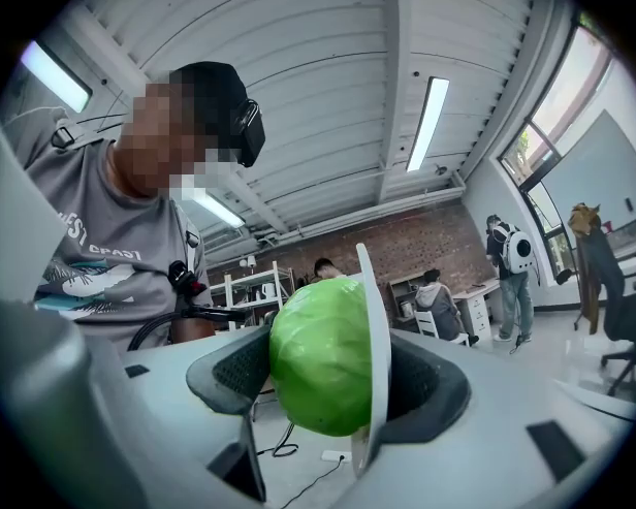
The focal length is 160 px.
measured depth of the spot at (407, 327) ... 2.06 metres
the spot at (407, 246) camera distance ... 2.61 metres
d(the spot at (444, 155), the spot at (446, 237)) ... 1.49 metres
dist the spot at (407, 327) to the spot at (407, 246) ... 1.41 metres
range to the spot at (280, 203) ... 2.38 metres
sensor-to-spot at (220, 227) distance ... 2.51 metres
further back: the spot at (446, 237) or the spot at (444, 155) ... the spot at (446, 237)
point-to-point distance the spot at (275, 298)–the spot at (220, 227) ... 1.59 metres
